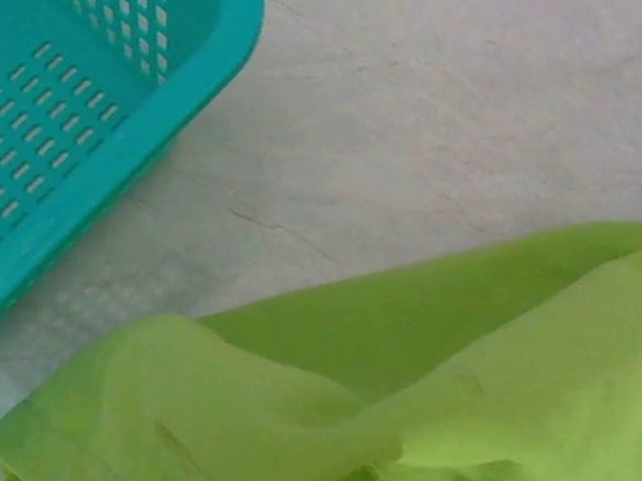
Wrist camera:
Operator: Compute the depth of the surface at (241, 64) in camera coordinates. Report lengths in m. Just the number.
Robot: 0.204
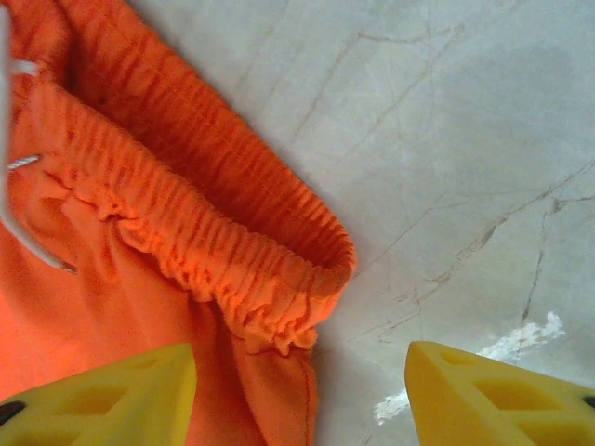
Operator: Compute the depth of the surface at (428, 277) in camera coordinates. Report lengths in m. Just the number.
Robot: 0.114
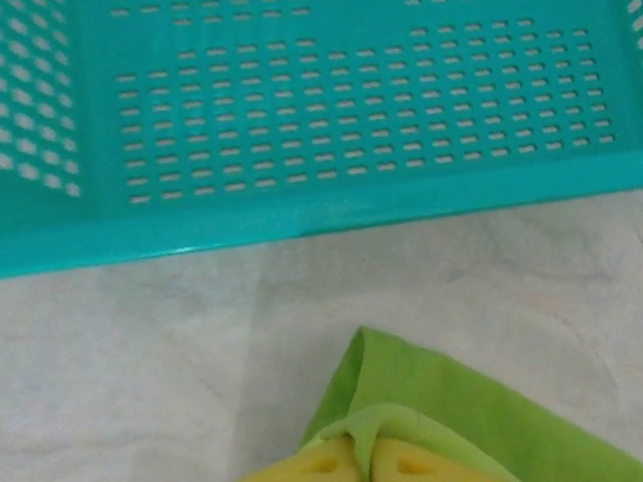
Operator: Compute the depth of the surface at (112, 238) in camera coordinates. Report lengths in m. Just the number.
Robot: 0.160
